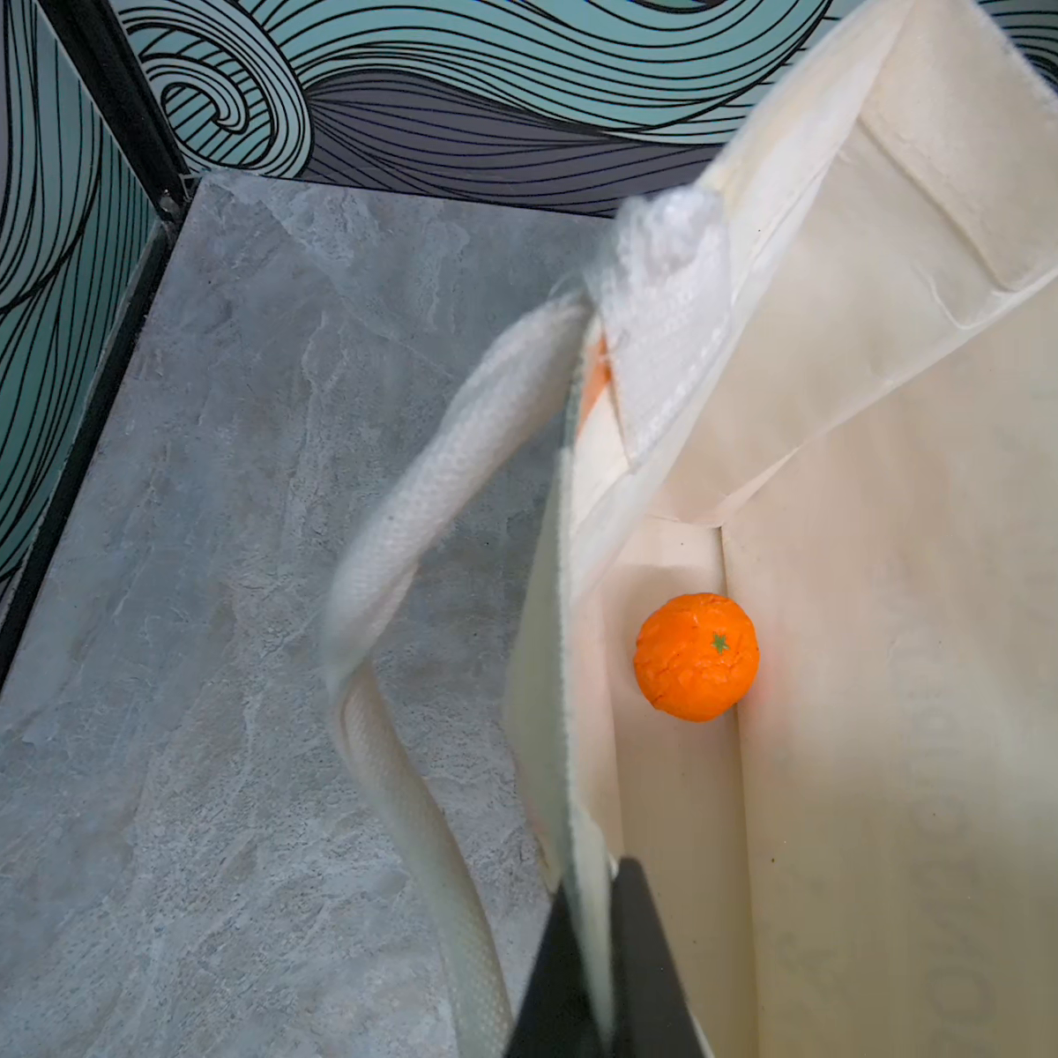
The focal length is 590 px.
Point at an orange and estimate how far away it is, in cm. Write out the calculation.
Location: (698, 648)
Opposite edges: (634, 657), (758, 657)
Apparent size = 758 − 634 = 124 px
Physical size ≈ 6.9 cm
Distance from the camera = focal length × physical size / apparent size = 590 × 6.9 / 124 = 32.8 cm
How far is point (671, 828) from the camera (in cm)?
33.6
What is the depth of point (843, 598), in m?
0.314
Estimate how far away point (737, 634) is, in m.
0.332
